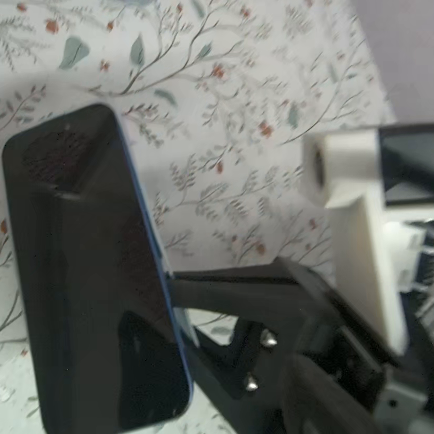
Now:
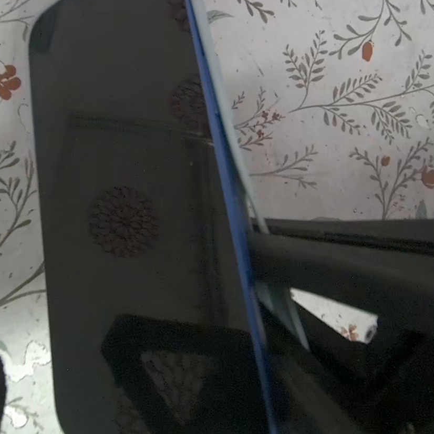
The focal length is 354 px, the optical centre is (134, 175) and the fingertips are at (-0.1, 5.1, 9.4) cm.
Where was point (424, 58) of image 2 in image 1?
[252, 172]
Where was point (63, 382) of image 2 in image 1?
[43, 390]
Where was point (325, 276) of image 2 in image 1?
[208, 297]
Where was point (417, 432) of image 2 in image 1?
[251, 374]
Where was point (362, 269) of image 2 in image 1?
[224, 291]
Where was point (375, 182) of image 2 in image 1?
[229, 252]
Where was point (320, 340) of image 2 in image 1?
[204, 343]
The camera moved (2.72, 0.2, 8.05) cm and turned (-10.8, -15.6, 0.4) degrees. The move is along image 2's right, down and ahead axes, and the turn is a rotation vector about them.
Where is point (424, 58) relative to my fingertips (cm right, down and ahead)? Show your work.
In image 1: (252, 172)
Lens distortion: small
With the camera's turn undone = (252, 172) rotated by (10.8, 15.6, -0.4) degrees = (377, 97)
Parallax in x = 377 - 424 = -47 px
Pixels from centre = 377 - 134 = 243 px
Depth = (focal length * move right - pixels from centre * move ahead) / parallax = (354 * 2.72 - 243 * 8.05) / (-47) = (962.88 - 1956.15) / (-47) = -993.27 / (-47) = 21.1 cm
Right of the camera ~ 17.4 cm
Down from the camera ~ -6.6 cm
Offset = (right, down, depth) - fingertips = (17.4, -6.6, 21.1) - (-0.1, 5.1, 9.4) = (17.5, -11.7, 11.7) cm
If I closed now, would that point be between the fingertips? no
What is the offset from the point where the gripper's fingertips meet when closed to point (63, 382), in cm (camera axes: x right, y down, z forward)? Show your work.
In image 1: (43, 390)
Lens distortion: small
With the camera's turn undone = (43, 390) rotated by (10.8, 15.6, -0.4) degrees = (146, 303)
Parallax in x = 146 - 63 = 83 px
Pixels from centre = 146 - 134 = 12 px
Depth = (focal length * move right - pixels from centre * move ahead) / parallax = (354 * 2.72 - 12 * 8.05) / 83 = (962.88 - 96.6) / 83 = 866.28 / 83 = 10.4 cm
Right of the camera ~ -2.1 cm
Down from the camera ~ 5.7 cm
Offset = (right, down, depth) - fingertips = (-2.1, 5.7, 10.4) - (-0.1, 5.1, 9.4) = (-2.0, 0.6, 1.0) cm
If I closed now, would that point be between the fingertips? maybe
